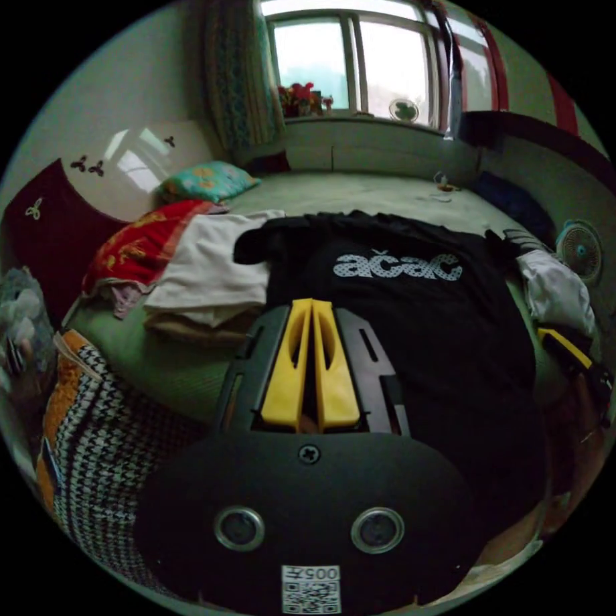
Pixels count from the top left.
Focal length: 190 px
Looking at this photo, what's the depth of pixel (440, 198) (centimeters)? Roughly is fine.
Somewhere near 84 centimeters.
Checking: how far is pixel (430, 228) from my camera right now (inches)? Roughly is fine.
I'd estimate 19 inches.
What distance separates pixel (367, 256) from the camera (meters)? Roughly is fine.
Around 0.44 meters.
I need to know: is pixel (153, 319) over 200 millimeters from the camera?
yep
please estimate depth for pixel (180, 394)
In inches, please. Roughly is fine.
Maybe 11 inches.
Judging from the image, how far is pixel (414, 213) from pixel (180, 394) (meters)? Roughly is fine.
It's about 0.94 meters.
